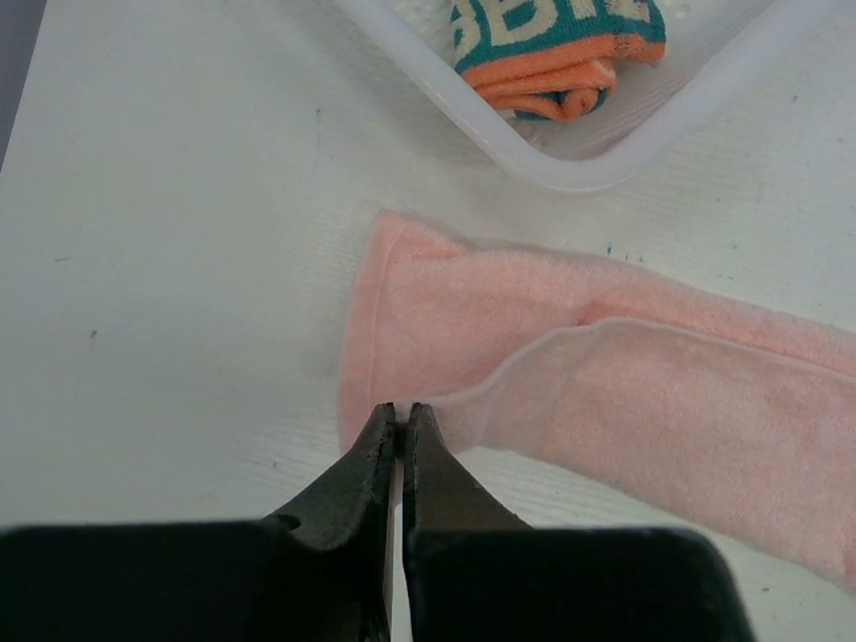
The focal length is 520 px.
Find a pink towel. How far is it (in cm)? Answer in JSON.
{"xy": [709, 404], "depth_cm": 27.6}
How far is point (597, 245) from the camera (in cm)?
29.1
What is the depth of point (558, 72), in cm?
23.9
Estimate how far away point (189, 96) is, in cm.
30.4
